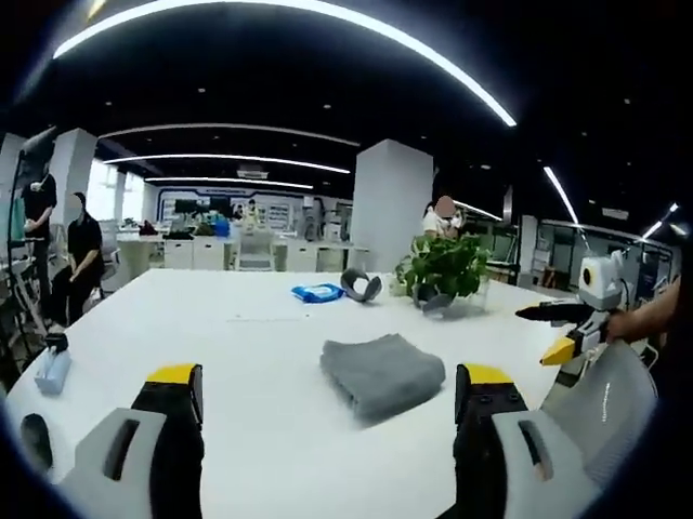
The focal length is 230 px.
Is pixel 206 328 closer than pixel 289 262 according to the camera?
Yes

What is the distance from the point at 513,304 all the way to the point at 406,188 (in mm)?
3074

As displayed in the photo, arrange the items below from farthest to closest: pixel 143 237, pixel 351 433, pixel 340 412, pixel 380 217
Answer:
pixel 380 217, pixel 143 237, pixel 340 412, pixel 351 433

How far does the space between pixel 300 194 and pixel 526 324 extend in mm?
5687

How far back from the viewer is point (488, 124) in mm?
2289

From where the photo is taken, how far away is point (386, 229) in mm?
3496

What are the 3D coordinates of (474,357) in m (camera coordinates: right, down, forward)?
(0.329, 0.228, 0.445)

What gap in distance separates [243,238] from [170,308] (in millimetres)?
2336

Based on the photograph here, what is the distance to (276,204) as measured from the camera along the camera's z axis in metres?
5.52

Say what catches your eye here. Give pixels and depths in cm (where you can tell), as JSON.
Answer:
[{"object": "small pale pack", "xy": [51, 372]}, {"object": "white table", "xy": [249, 346], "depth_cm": 43.6}, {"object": "potted plant", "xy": [446, 267], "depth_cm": 76.8}, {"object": "grey towel", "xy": [381, 373], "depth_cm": 33.8}, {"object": "blue packet", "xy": [318, 292], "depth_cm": 82.7}]

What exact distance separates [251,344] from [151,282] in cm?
63.7

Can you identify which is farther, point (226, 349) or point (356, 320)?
point (356, 320)

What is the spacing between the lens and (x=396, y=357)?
1.264 ft

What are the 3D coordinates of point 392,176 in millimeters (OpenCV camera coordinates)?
(893, -1410, 3502)

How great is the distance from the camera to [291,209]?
18.328 feet

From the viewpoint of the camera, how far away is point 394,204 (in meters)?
3.53

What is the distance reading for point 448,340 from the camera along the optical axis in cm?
54.7

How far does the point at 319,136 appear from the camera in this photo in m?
3.83
